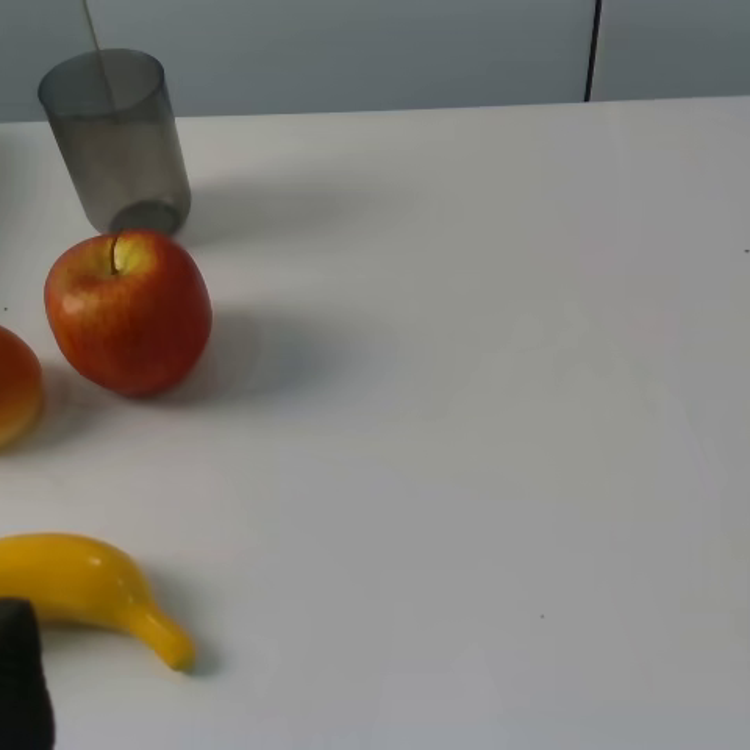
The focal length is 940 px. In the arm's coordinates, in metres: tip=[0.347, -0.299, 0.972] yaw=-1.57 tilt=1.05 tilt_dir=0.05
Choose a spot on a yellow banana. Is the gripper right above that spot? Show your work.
Yellow banana: pixel (28, 586)
Where the gripper would land: below the picture
Gap right in the picture ≈ -0.160 m
Gap up in the picture ≈ 0.117 m
Picture right, in the arm's axes = (cos(yaw), sin(yaw)) = (cos(-1.57), sin(-1.57)) = (0.001, -1.000)
Picture up, in the arm's axes = (-sin(yaw), cos(yaw)) = (1.000, 0.001)
Move = gap right × picture right + gap up × picture up = -0.160 × (0.001, -1.000) + 0.117 × (1.000, 0.001) = (0.117, 0.160) m
Goal = tip + move = (0.347, -0.299) + (0.117, 0.160) = (0.464, -0.139) m
Length of the move = √(0.117² + 0.160²) = 0.198 m
Lined up (within 0.02 m)? 0.198 ≥ 0.02, so no
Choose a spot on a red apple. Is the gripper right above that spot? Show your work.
Red apple: pixel (127, 310)
Where the gripper would land: below the picture
Gap right in the picture ≈ -0.136 m
Gap up in the picture ≈ 0.247 m
Picture right, in the arm's axes = (cos(yaw), sin(yaw)) = (cos(-1.57), sin(-1.57)) = (0.001, -1.000)
Picture up, in the arm's axes = (-sin(yaw), cos(yaw)) = (1.000, 0.001)
Move = gap right × picture right + gap up × picture up = -0.136 × (0.001, -1.000) + 0.247 × (1.000, 0.001) = (0.247, 0.136) m
Goal = tip + move = (0.347, -0.299) + (0.247, 0.136) = (0.594, -0.163) m
Length of the move = √(0.247² + 0.136²) = 0.282 m
Lined up (within 0.02 m)? 0.282 ≥ 0.02, so no
